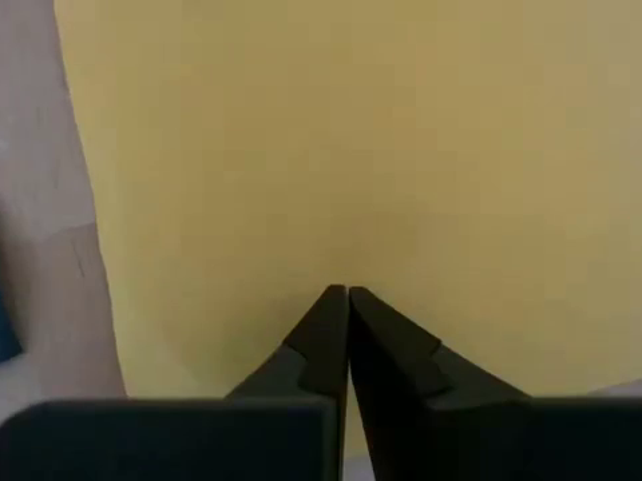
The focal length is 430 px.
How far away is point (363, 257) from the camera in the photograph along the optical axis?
113 mm

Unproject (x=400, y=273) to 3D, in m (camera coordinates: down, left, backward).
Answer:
(0.009, -0.021, -0.115)

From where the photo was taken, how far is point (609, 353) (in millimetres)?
116

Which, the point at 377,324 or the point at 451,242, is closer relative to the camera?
the point at 377,324

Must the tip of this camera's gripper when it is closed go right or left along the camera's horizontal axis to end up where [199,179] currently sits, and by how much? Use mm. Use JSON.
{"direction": "left", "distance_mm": 39}

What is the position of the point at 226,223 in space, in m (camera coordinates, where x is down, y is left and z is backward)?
(-0.004, 0.025, -0.113)

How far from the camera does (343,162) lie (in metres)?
0.116

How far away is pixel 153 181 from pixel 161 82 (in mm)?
27

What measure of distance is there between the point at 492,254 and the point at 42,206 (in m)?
0.119

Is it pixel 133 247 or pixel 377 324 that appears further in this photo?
pixel 133 247

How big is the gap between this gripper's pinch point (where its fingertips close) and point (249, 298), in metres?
0.026

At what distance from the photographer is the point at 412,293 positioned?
11.5 cm

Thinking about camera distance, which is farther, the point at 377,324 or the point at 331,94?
the point at 331,94

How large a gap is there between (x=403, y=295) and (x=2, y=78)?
122 mm

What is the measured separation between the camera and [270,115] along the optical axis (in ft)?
0.382

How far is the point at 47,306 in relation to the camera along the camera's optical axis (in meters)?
0.107

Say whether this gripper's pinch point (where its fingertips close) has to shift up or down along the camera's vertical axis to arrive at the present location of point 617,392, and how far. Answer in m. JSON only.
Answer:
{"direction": "down", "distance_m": 0.021}

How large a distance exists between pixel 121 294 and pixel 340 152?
2.65 inches

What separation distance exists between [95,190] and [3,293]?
0.113ft

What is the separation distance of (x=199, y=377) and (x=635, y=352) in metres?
0.115

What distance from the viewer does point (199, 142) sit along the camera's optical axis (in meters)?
0.114

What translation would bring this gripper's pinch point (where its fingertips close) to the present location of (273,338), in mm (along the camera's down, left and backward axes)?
(6, 19, -2)

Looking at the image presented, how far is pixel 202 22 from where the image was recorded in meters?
0.118

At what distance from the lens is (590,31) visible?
0.125 metres

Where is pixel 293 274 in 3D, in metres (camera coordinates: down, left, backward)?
(0.009, 0.007, -0.111)
